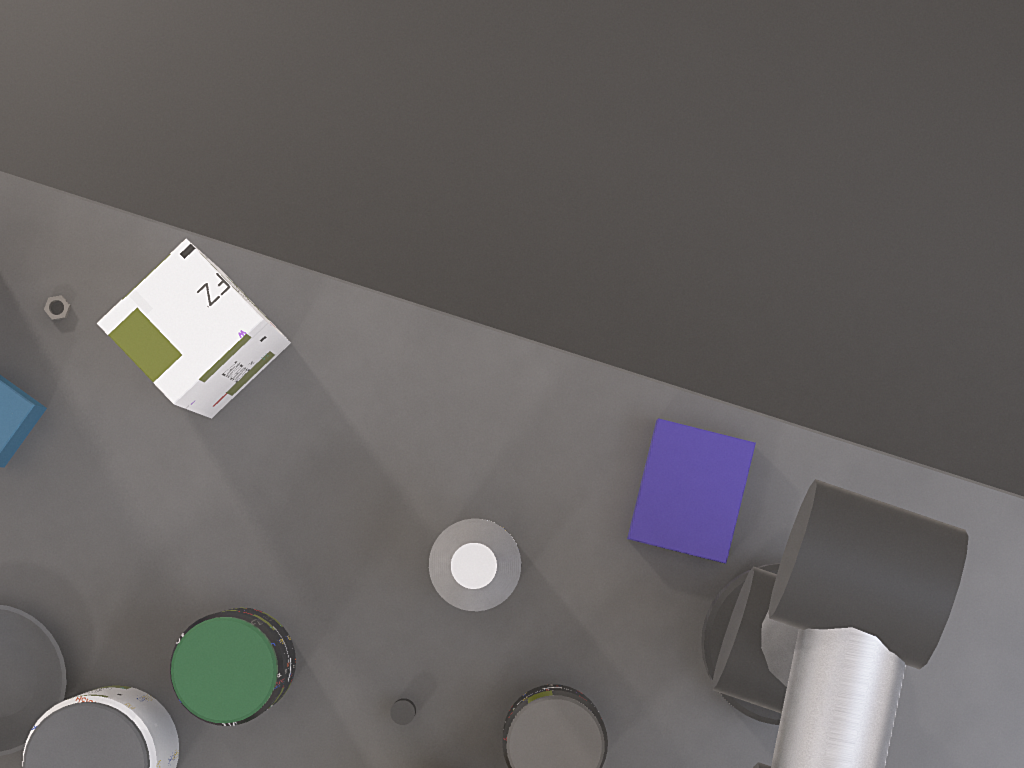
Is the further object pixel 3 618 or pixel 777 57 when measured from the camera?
pixel 777 57

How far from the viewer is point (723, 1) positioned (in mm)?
2785

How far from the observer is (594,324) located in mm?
2767

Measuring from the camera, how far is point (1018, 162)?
9.107 feet

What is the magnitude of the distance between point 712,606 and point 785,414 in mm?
867

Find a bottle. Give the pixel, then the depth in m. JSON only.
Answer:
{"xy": [475, 564], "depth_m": 1.767}

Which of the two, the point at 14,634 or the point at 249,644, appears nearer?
the point at 249,644

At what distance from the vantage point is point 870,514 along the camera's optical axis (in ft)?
5.166

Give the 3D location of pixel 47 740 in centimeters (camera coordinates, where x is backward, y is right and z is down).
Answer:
(-179.0, -30.6, 23.5)

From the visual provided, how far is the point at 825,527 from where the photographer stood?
1.562 metres

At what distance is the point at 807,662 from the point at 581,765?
291 millimetres

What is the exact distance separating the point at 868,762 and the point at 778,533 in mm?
373

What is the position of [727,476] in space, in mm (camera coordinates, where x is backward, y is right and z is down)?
(-1916, 152, 65)

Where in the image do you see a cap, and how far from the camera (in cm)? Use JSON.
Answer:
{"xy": [403, 711], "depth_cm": 191.4}

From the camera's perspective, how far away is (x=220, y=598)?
6.368 feet

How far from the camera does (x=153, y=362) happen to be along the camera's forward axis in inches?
68.22

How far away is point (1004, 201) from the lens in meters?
2.774

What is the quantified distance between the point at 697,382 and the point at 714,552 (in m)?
0.860

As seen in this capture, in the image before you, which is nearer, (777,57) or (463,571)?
(463,571)
